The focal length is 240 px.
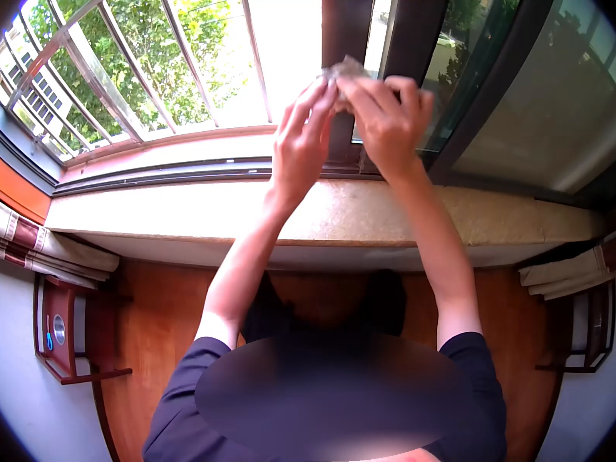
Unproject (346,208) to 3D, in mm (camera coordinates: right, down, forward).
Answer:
(72, -43, 436)

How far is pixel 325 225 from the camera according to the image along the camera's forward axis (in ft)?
1.394

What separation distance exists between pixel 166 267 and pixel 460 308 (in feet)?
3.812

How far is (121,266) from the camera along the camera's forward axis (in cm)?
91.5

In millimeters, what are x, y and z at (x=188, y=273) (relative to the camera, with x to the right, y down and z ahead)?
(-581, 208, 1031)

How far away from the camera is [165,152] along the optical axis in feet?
1.729

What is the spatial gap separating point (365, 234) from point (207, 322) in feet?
1.017

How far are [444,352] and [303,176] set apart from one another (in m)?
0.315

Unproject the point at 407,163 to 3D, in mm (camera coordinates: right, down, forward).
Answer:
(132, -90, 285)

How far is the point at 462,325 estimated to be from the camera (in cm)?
27.2

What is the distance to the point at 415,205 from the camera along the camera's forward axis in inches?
12.35

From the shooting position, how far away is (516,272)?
2.575 ft

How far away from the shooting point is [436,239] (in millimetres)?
317

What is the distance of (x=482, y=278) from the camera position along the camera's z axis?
83.6cm

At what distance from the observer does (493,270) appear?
83.0 centimetres
